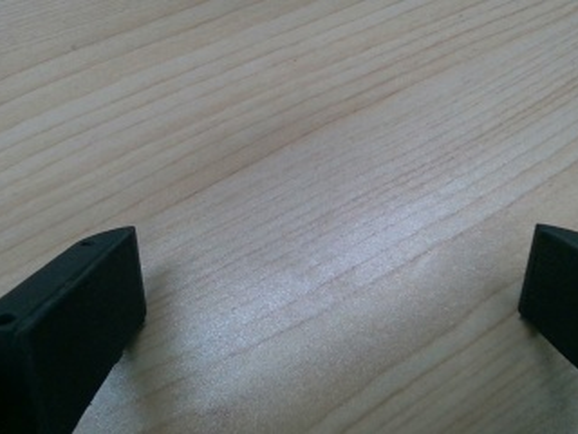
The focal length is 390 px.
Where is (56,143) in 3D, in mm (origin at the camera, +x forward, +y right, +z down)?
(127, -75, -24)

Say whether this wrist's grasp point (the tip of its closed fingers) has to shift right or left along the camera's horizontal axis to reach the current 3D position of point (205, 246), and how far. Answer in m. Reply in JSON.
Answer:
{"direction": "left", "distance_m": 0.033}

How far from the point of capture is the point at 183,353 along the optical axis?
0.325 feet

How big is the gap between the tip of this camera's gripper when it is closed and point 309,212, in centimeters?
1.0

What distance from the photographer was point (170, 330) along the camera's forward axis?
0.10 m

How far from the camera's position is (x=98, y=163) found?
12.3cm

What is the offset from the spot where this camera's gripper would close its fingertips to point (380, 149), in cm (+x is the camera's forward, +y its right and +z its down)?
(1.2, 1.9, -2.9)

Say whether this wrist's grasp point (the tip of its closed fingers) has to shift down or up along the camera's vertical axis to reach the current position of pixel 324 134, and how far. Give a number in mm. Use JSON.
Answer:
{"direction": "up", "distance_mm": 34}

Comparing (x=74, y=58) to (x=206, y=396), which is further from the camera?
(x=74, y=58)

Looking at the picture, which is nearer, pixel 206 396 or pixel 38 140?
pixel 206 396

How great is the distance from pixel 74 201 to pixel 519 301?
12.9cm

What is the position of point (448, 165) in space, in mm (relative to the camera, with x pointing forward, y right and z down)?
(123, 50, -16)

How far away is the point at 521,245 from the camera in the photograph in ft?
0.37

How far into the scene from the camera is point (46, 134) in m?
0.13

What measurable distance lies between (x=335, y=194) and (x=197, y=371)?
0.06 metres

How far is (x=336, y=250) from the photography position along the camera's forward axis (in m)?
0.11

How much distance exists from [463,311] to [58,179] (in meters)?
0.12

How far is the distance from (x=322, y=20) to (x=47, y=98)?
10.4 cm

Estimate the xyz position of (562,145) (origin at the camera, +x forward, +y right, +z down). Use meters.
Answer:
(0.125, 0.088, -0.023)

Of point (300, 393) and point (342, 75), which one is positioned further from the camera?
point (342, 75)

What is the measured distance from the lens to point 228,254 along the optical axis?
0.362 ft

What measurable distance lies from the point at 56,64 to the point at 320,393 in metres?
0.14

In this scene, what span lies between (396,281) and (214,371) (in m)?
0.05

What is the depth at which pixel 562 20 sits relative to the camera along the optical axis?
0.502 feet

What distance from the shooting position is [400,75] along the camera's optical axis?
13.8 centimetres
